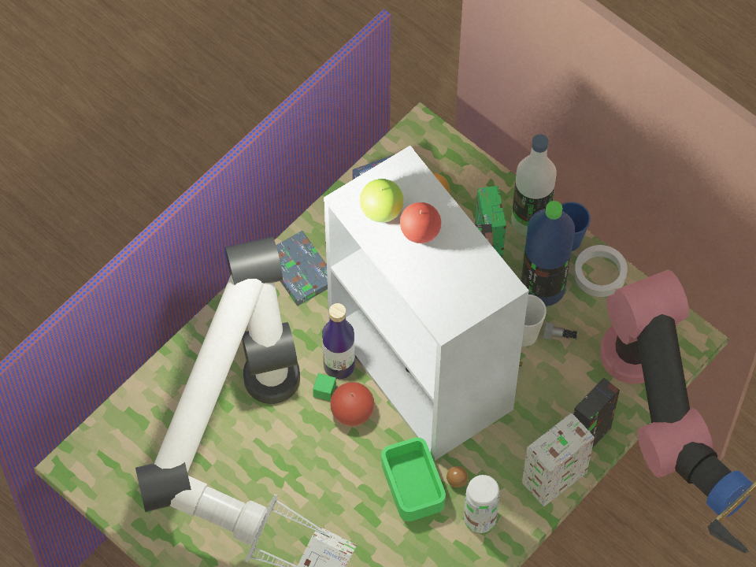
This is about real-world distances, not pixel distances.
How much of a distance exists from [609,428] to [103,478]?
95.0 cm

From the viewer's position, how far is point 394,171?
13.180 ft

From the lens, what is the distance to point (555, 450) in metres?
4.126

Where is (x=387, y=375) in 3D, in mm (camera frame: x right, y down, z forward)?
(17, 174, 4367)

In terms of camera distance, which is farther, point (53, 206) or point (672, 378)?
point (53, 206)

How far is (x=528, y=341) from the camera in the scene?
4386 mm

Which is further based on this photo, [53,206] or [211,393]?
[53,206]

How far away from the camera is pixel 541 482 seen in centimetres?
418.3

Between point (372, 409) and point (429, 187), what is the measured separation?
1.663 feet

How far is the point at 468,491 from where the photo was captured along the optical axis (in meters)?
4.117

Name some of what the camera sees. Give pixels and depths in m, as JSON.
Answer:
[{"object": "box", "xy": [302, 268], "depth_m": 4.461}]

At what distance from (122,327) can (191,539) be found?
1.526 feet

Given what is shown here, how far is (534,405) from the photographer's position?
4353 millimetres

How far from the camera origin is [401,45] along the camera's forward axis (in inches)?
225.00

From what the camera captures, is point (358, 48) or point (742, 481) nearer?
point (742, 481)

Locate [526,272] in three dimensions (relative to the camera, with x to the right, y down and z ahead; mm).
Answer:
(283, -20, 4375)

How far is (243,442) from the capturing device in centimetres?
431.6

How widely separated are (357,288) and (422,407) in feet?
0.980
